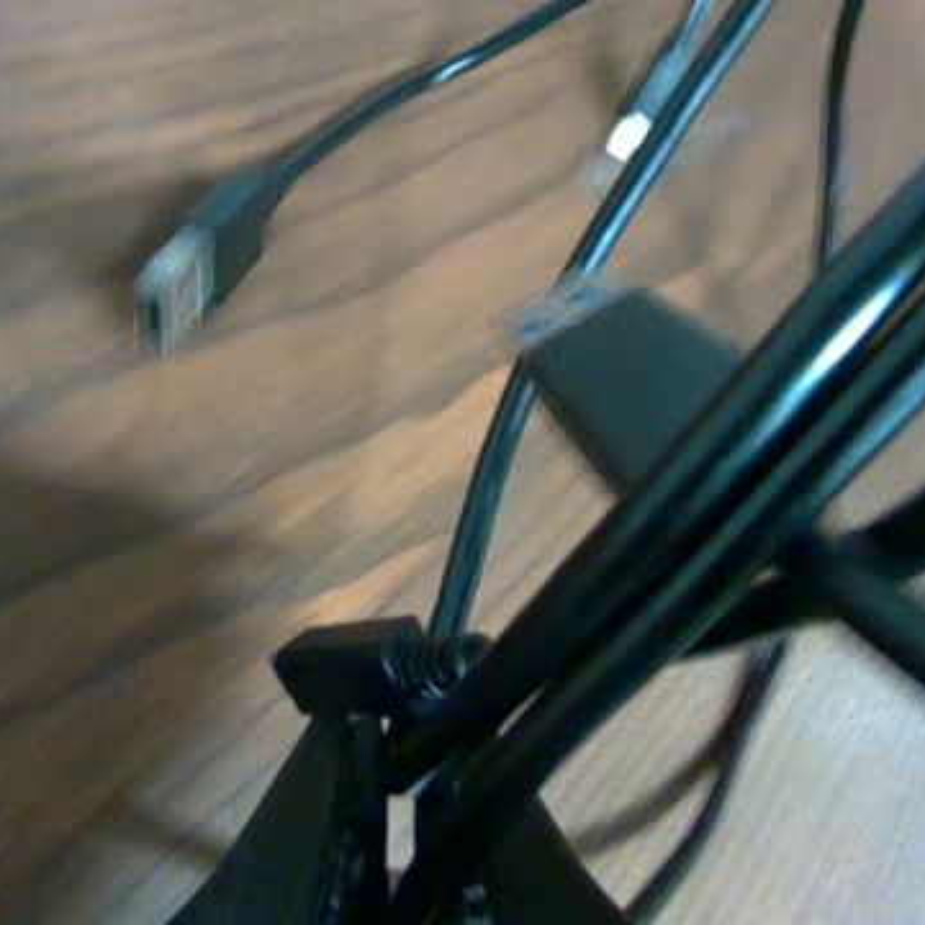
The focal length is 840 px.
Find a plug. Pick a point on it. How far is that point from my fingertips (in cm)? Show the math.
Where the fingertips would meet: at (398, 759), depth ≈ 9.5 cm
Plug: at (191, 273), depth ≈ 13.9 cm
Ahead = object depth - fingertip depth = 13.9 - 9.5 = 4.4 cm
Right of the fingertips ≈ -3.5 cm
Down from the fingertips ≈ -6.5 cm
Distance = √(ahead² + right² + down²) = √(4.4² + (-3.5)² + (-6.5)²) = 8.6 cm
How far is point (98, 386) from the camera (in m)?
0.126
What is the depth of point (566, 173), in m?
0.203
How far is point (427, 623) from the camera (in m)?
0.144
